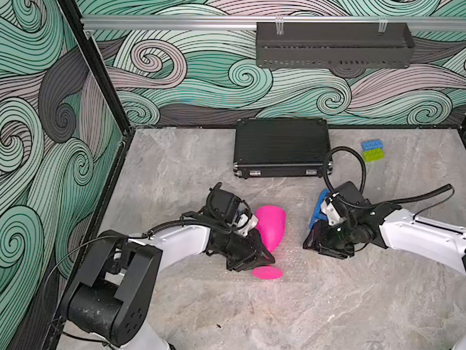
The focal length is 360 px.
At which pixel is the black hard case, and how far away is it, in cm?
(289, 141), 120.3 cm
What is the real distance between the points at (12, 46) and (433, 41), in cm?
105.5
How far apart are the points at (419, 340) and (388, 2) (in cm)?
83.3
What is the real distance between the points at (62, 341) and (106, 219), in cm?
31.3
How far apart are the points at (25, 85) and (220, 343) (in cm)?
72.1
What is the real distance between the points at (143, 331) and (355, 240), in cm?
43.2
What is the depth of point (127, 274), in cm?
47.0
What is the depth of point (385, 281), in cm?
89.2
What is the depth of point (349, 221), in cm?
76.5
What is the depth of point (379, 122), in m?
1.274
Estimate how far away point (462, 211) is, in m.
1.027
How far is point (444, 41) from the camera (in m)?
1.040
